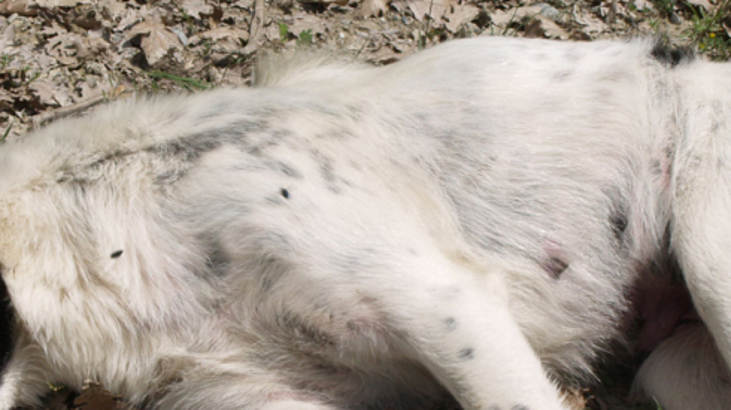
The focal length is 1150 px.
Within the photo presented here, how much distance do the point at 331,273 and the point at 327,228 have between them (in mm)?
154

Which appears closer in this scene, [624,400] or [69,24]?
[624,400]

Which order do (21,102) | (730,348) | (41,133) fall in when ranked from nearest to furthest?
(730,348)
(41,133)
(21,102)

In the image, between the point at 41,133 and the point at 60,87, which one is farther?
the point at 60,87

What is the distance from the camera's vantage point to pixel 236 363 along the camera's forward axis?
376 cm

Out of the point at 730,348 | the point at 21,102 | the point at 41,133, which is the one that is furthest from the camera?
the point at 21,102

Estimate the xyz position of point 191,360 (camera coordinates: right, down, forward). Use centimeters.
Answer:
(-57, 51, 375)

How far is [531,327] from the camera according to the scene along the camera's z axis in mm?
3825

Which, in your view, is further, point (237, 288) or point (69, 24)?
point (69, 24)

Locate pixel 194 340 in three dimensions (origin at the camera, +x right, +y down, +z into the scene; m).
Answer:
(-0.56, 0.45, 3.76)

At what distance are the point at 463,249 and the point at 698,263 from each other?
78cm

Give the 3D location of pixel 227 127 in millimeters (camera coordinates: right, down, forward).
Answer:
(-461, -256, 3922)

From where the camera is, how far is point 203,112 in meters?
4.05

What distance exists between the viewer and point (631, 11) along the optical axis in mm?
5492

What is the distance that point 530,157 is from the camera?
397cm

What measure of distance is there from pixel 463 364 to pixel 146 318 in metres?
1.06

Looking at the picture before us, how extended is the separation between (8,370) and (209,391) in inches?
26.8

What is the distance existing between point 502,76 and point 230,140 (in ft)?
3.34

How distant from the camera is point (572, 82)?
415 centimetres

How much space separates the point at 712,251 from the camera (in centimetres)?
363

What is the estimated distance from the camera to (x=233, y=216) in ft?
12.0

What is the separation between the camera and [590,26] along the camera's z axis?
5446 mm

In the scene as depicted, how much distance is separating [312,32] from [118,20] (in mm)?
895
